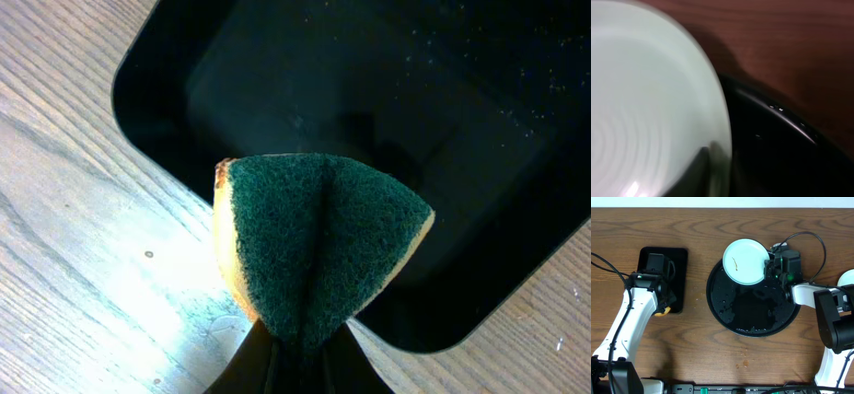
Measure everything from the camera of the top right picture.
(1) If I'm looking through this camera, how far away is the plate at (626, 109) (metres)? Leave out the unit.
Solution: 0.136
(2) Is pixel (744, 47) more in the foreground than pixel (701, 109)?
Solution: nope
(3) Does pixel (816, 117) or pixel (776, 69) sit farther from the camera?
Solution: pixel (776, 69)
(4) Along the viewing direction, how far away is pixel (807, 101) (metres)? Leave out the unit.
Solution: 0.119
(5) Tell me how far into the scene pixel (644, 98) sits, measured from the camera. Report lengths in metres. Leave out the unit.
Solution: 0.135
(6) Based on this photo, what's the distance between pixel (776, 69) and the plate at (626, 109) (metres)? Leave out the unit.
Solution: 0.119
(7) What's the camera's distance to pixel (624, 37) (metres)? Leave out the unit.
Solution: 0.140
